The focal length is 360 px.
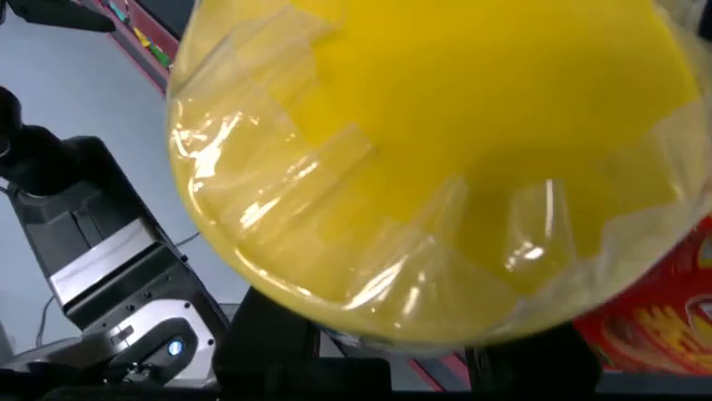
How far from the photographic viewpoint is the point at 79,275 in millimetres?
478

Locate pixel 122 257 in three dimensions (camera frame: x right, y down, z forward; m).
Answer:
(-0.315, 0.077, 0.499)

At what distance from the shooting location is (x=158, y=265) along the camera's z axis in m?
0.51

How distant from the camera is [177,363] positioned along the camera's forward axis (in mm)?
452

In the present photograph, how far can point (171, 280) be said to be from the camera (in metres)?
0.50

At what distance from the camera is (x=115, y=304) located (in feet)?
1.59

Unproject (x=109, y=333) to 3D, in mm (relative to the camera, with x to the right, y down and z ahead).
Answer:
(-309, 167, 462)

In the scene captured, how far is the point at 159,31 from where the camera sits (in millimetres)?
537

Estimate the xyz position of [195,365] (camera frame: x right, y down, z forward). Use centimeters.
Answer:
(-19.1, 19.7, 44.0)

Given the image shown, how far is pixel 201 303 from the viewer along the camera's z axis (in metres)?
0.48

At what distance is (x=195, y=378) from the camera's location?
1.413 ft

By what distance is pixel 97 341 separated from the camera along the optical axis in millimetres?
454
